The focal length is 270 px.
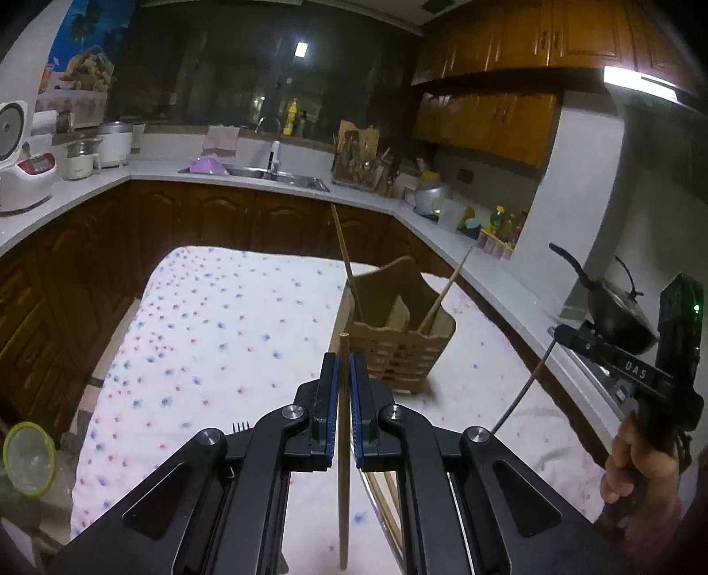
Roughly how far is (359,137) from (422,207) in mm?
592

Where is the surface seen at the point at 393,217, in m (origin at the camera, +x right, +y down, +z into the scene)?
(0.277, -0.388, 1.398)

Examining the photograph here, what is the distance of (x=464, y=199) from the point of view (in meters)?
1.60

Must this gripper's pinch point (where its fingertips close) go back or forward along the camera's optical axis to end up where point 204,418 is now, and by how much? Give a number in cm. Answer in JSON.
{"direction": "forward", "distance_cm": 13.5}

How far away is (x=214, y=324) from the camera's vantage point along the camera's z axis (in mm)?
404

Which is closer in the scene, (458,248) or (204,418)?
(204,418)

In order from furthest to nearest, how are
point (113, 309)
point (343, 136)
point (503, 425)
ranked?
point (343, 136)
point (113, 309)
point (503, 425)

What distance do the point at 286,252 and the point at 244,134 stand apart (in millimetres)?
874

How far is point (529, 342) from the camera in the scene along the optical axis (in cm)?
55.9

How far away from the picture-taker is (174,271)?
0.49 meters

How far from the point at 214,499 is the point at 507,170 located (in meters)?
1.69

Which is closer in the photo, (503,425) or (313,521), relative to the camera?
(313,521)

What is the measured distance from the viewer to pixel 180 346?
0.34 metres

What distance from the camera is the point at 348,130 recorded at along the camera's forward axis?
4.844 ft

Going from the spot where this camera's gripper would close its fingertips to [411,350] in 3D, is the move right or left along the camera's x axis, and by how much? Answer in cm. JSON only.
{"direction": "right", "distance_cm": 9.2}

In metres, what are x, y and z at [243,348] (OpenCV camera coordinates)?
(-0.145, 0.086, 0.381)

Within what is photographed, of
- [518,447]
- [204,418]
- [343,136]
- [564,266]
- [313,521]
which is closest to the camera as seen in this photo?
[313,521]

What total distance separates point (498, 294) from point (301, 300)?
0.58 metres

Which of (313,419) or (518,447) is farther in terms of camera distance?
(518,447)

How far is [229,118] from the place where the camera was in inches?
59.38

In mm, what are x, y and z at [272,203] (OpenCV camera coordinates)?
(-332, -421, 1252)

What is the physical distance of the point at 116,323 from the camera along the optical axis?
1.08 metres

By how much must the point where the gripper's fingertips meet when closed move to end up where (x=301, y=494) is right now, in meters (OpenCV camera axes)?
(-0.040, 0.175, 0.092)

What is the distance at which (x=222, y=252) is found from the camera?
59.3 cm

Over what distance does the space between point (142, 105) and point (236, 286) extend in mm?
1987

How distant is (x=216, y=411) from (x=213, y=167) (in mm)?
1389

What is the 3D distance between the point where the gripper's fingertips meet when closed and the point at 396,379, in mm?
270
